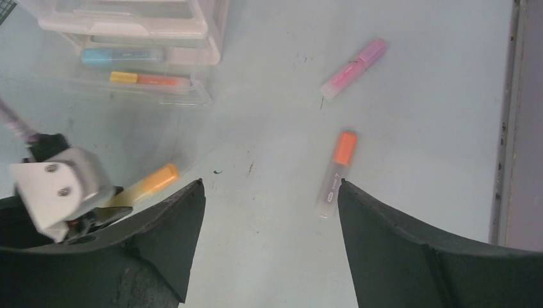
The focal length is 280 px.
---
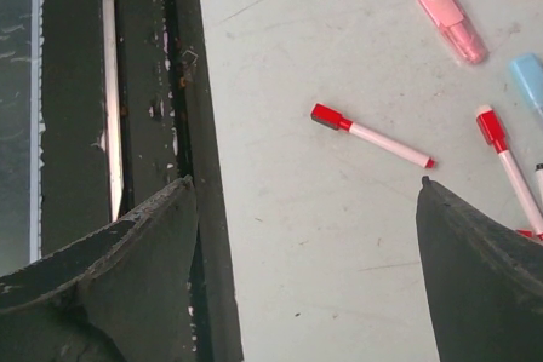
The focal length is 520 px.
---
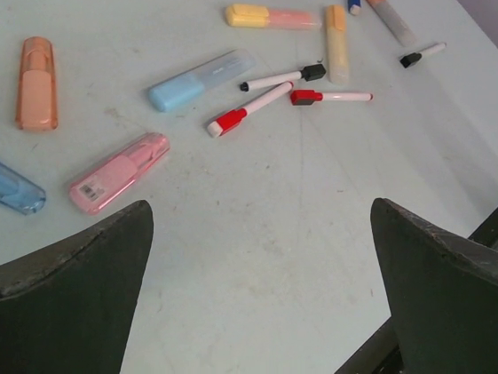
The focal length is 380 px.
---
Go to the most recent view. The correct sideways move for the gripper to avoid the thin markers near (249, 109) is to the right.
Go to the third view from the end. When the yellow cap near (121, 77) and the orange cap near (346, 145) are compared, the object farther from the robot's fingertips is the yellow cap.
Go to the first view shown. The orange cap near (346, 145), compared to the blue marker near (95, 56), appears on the right side in the image.
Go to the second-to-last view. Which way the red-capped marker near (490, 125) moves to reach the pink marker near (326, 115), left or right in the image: left.
